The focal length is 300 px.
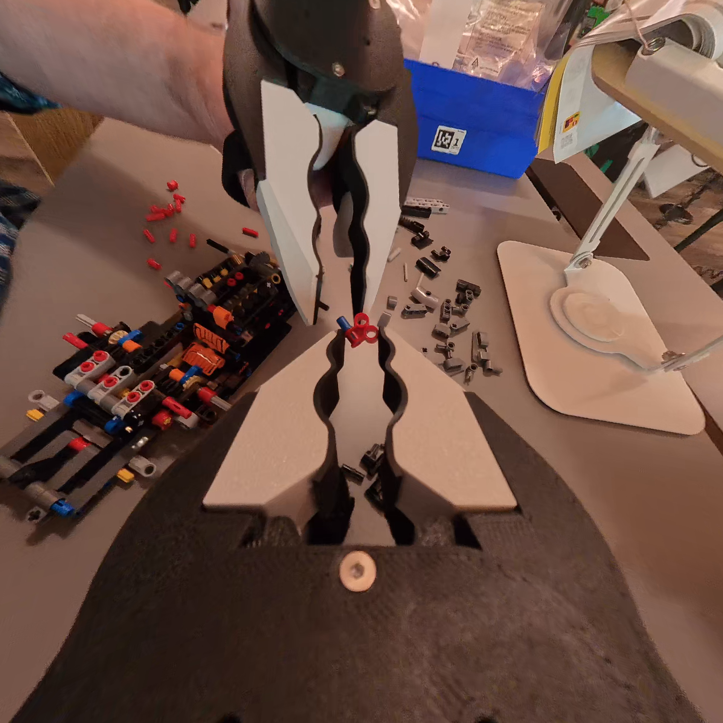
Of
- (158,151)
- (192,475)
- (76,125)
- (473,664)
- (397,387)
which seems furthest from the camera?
(76,125)

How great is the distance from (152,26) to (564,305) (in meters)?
0.389

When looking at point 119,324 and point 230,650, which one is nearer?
point 230,650

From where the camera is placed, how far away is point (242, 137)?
127 millimetres

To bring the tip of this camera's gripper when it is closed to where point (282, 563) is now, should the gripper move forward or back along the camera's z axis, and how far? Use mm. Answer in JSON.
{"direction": "back", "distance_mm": 102}

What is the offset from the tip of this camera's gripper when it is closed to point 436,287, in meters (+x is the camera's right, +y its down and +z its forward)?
(0.076, -0.060, 0.156)

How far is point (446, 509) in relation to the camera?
0.064m

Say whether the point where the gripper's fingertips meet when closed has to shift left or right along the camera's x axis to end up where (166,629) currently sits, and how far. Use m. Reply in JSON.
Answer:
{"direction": "left", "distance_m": 0.028}

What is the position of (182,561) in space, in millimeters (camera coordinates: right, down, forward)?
(-32, 35, 54)

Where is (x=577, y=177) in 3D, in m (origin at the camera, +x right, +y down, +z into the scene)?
(0.367, -0.312, 0.515)

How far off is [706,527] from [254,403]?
32.9 cm

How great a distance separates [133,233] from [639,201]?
134.51 inches

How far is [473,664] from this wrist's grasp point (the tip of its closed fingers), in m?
0.126

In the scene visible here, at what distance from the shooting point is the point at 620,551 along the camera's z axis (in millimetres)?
201

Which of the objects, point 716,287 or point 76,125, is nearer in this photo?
point 76,125

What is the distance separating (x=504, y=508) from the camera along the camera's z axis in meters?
0.063

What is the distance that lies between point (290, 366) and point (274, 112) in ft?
0.368

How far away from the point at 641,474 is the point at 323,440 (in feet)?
0.928

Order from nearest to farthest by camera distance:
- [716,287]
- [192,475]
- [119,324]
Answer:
[192,475] < [119,324] < [716,287]

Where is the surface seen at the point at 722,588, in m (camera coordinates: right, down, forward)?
(0.236, 0.149, 0.199)

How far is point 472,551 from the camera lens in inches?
2.06

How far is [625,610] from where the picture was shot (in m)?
0.049

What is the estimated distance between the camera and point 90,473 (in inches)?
6.66

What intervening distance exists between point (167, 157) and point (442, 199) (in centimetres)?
33.1

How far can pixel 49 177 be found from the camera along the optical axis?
636mm

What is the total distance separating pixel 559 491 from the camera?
2.61 inches

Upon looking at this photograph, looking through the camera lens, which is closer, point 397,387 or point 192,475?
point 192,475
